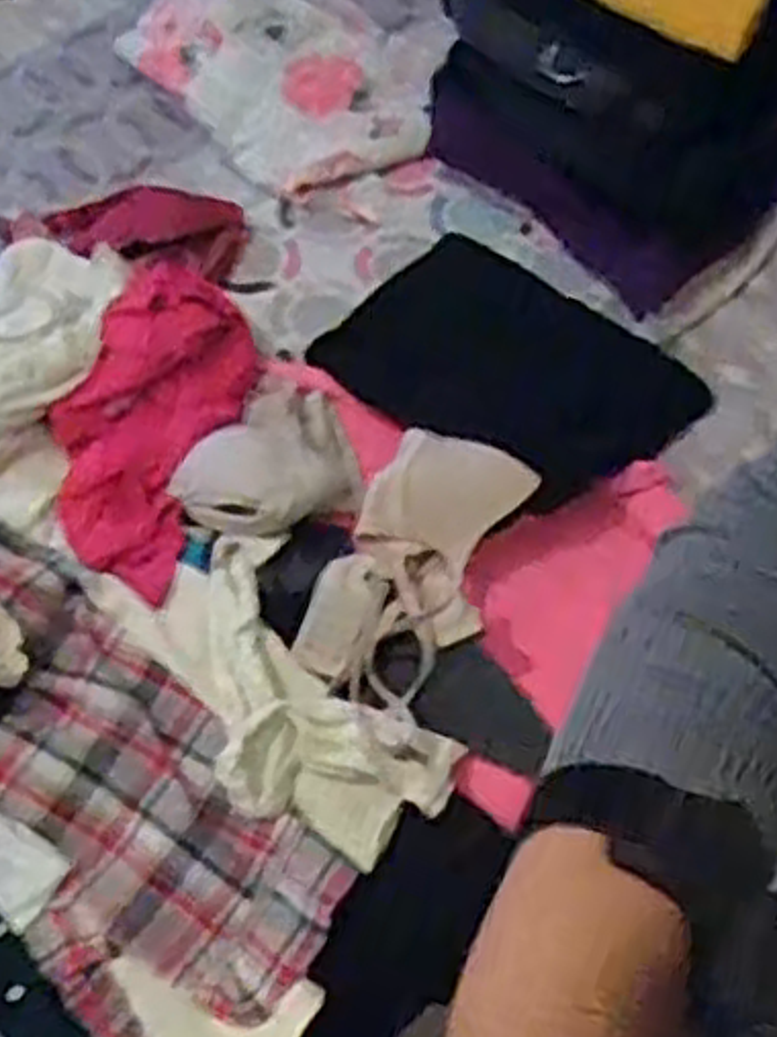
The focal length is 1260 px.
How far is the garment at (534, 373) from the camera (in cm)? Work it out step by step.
Edge pixels: (381, 284), (651, 460)
Physical size ≈ 28.4 cm
Size in pixels = √((651 - 381)² + (460 - 284)²) = 322 px
Depth = focal length × physical size / size in pixels = 1260 × 28.4 / 322 = 111.1 cm
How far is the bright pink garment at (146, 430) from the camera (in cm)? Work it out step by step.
Edge pixels: (205, 276), (80, 562)
Physical size ≈ 26.5 cm
Size in pixels = √((205 - 80)² + (562 - 276)²) = 312 px
Depth = focal length × physical size / size in pixels = 1260 × 26.5 / 312 = 107.0 cm
